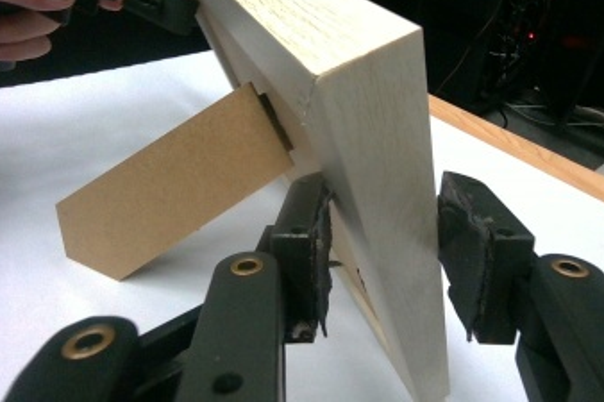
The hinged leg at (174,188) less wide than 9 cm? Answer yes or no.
yes
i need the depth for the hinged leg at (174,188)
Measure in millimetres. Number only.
211
